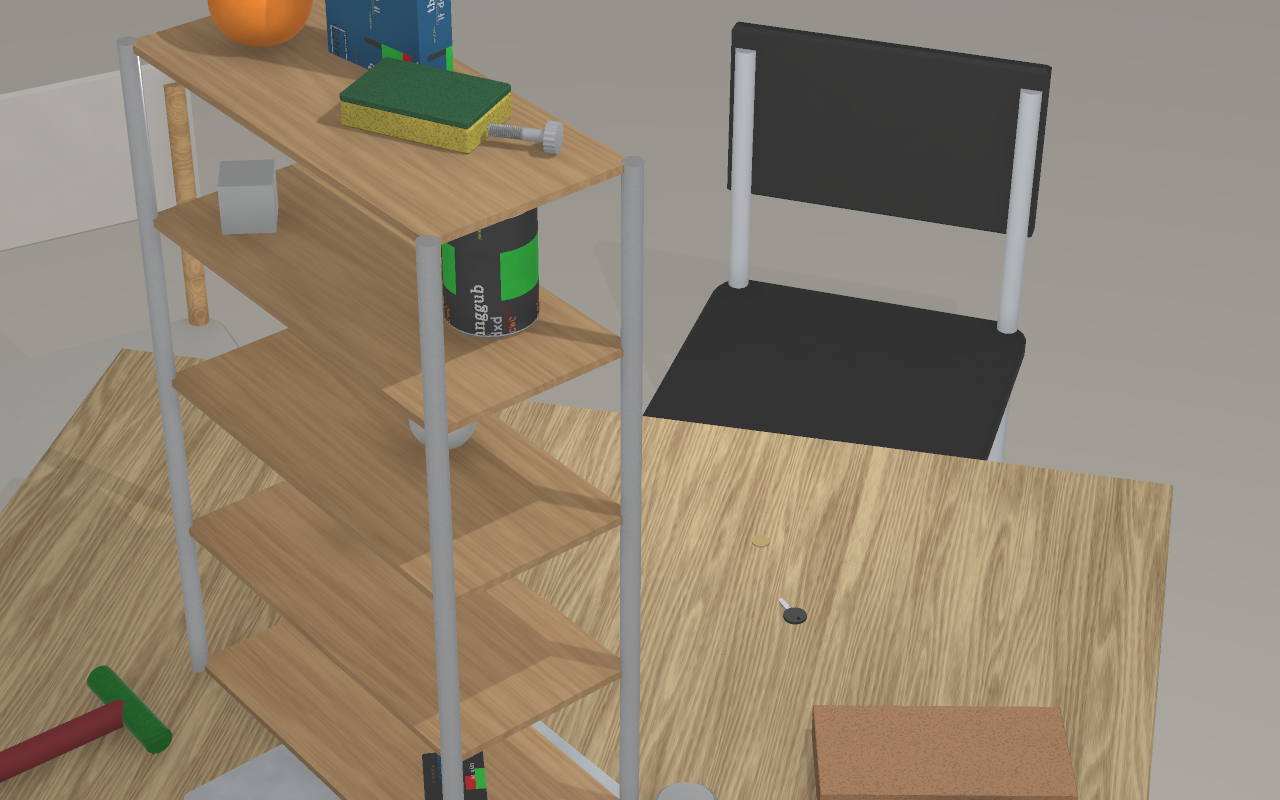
- What's the camera's distance to the hammer @ column 91, row 726? Tell me briefly.
- The camera is 2.24 m from the hammer @ column 91, row 726.
- how far is it the can @ column 493, row 278 to the hammer @ column 91, row 726
Tell me briefly.
- 0.64 m or so.
- How far away from the viewer does the bolt @ column 532, row 134 sit? Tell me briefly.
- 1.83 m or so.
- Along the viewing direction, how far away is the sponge @ column 425, row 104? Tell me briefly.
- The depth is 1.84 m.
- What's the depth to the can @ column 493, row 278? Tell me briefly.
- Depth: 1.88 m.
